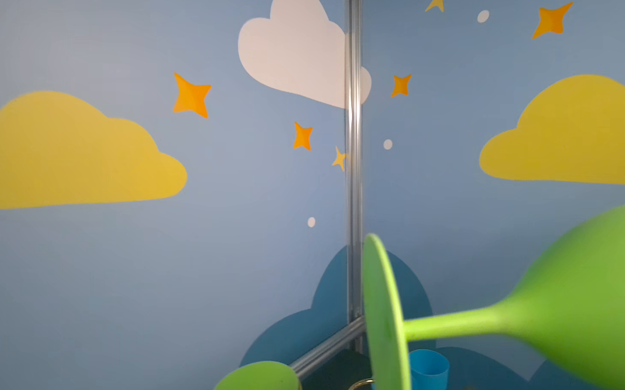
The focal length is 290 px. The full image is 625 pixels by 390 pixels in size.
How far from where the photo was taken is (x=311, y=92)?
718mm

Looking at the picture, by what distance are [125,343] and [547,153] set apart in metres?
0.797

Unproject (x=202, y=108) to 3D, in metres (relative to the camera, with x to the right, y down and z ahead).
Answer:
(-0.181, -0.130, 0.536)

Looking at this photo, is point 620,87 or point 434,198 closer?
point 620,87

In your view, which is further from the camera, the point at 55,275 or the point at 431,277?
the point at 431,277

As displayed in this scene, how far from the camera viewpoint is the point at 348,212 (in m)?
0.837

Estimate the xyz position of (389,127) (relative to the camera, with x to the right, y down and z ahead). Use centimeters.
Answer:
(20.3, -15.7, 75.9)

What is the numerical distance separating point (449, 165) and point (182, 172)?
0.551 metres

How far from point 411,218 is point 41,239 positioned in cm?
68.2

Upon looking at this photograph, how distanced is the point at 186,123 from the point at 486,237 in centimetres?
63.1

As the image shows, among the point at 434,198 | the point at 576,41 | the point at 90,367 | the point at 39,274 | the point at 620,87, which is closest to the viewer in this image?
the point at 39,274

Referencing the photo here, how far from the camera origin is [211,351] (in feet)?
1.816

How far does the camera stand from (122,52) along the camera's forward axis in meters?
0.457

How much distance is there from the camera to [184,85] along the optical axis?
1.692 feet

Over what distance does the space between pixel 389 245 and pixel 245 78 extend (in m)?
0.511

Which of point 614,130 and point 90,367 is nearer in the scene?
point 90,367

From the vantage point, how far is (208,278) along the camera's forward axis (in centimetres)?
54.6

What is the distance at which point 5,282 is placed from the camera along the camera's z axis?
0.371m

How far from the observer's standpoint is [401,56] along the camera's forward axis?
2.377 feet

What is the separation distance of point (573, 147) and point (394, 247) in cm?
43.1

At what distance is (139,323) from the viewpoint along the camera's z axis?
1.534 feet

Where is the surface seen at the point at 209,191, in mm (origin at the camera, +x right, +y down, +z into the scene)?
(-179, 0, 546)

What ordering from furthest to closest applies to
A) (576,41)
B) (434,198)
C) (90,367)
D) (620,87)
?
(434,198) > (576,41) > (620,87) > (90,367)
